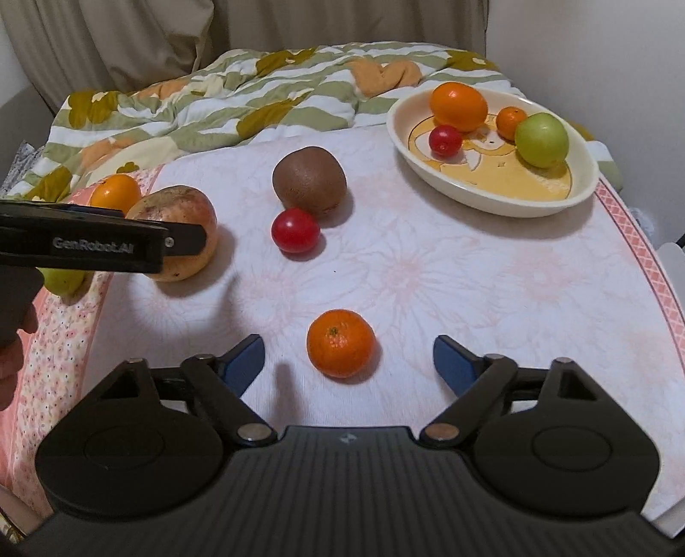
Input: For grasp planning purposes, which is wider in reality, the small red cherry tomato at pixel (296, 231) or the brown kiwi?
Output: the brown kiwi
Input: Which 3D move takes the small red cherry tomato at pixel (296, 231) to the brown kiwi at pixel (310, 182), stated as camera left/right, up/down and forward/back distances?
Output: 0.3 inches right, 1.4 inches up, 0.4 inches forward
